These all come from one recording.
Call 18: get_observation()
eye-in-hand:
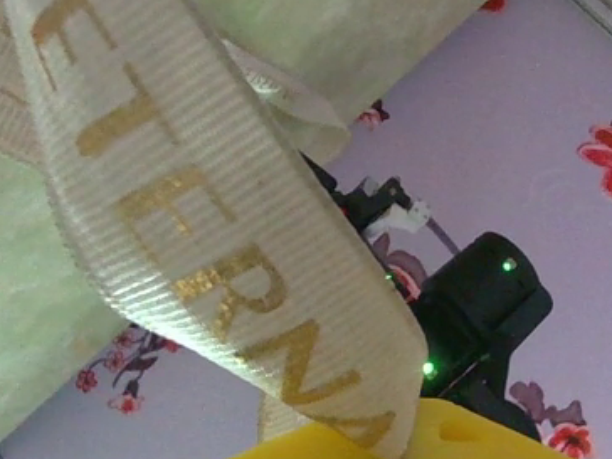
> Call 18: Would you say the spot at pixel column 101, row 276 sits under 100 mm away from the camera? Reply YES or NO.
YES
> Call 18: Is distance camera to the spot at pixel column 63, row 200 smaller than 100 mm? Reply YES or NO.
YES
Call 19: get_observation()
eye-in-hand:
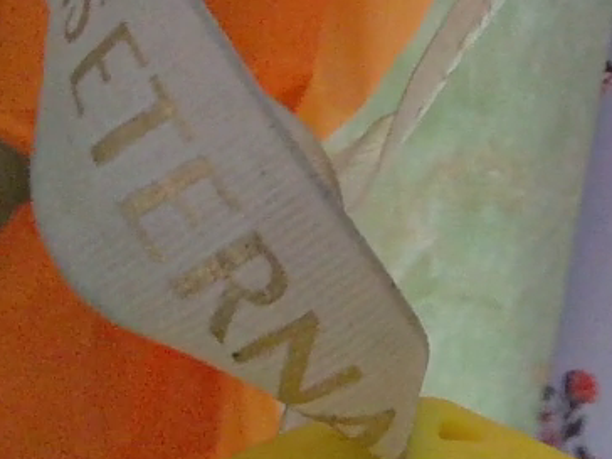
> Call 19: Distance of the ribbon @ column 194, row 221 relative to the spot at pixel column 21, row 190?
~109 mm
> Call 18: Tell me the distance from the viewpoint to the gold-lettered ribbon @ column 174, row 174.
~61 mm
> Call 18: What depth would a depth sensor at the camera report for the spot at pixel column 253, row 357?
~66 mm
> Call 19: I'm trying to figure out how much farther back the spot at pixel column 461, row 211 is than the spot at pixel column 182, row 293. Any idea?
~286 mm
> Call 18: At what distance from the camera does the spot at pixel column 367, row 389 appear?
~68 mm
